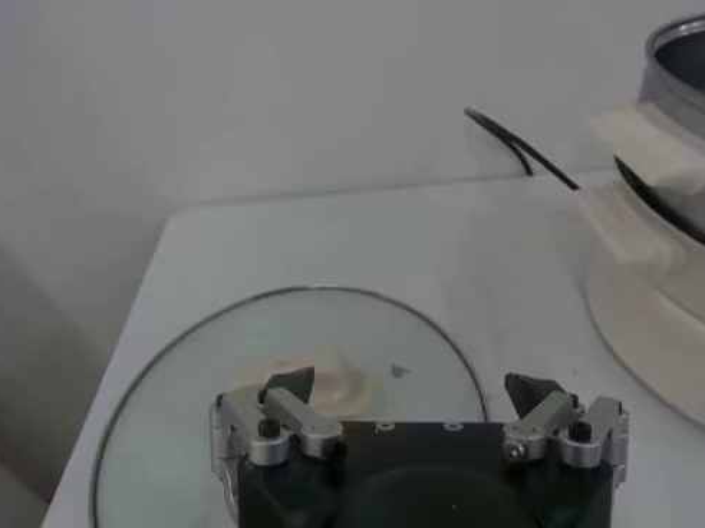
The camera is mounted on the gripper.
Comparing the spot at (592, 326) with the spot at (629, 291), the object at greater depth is the spot at (592, 326).
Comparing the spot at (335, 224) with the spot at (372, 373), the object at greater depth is the spot at (335, 224).
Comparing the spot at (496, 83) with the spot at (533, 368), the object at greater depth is the spot at (496, 83).
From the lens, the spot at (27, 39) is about 47.0 cm away.
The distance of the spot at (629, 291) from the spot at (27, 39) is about 58.4 cm.
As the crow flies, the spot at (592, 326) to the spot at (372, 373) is 20.1 cm.
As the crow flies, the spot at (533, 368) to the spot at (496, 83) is 32.4 cm.
